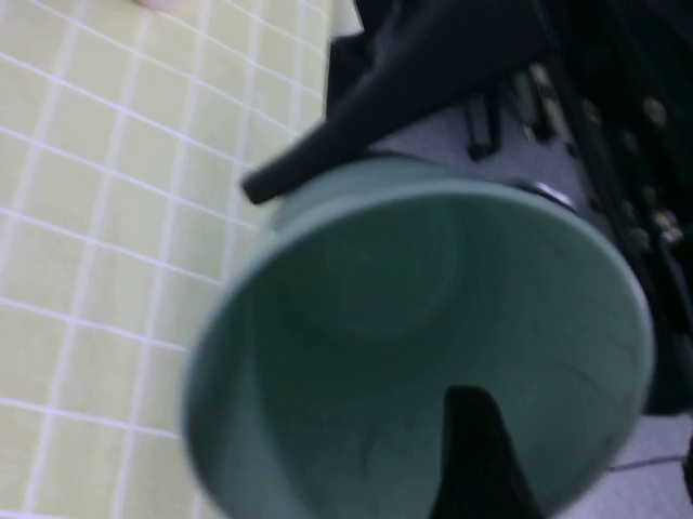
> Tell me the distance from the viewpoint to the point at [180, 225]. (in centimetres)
Around 29.7cm.
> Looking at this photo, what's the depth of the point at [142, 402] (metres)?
Around 0.266m.
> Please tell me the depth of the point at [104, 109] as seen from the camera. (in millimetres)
Around 293mm.
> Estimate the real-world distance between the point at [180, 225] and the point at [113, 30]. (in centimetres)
Around 9.7cm.
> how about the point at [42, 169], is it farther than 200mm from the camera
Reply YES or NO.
YES.
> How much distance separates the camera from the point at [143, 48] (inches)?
Around 12.3in.
